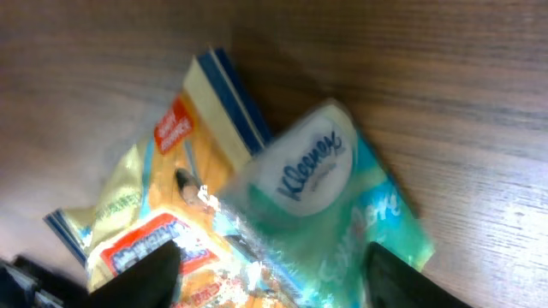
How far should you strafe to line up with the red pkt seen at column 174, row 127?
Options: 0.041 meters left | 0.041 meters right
0.041 meters left

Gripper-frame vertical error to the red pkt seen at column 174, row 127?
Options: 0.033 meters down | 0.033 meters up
0.033 meters up

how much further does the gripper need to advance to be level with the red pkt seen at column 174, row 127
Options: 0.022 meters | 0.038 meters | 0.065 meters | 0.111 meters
0.038 meters

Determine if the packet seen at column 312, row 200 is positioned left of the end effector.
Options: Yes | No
No

